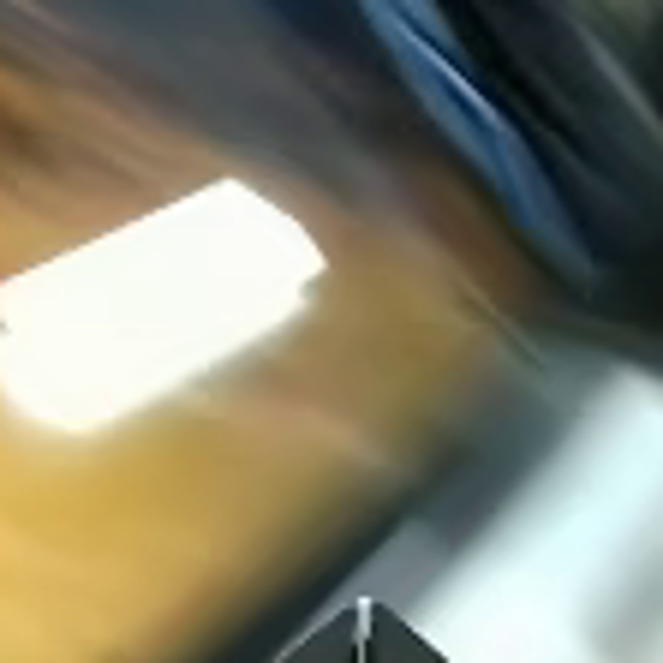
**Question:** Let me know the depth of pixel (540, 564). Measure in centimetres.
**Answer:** Approximately 66.5 cm.

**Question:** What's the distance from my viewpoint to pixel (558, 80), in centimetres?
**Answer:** That's 79.9 cm.

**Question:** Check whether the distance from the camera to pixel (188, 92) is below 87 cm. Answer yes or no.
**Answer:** yes

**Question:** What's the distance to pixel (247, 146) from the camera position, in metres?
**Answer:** Roughly 0.683 m from the viewpoint.

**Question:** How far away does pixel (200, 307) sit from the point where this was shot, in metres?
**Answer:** Roughly 0.602 m from the viewpoint.

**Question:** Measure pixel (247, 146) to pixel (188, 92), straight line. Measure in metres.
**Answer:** My estimate is 0.037 m.

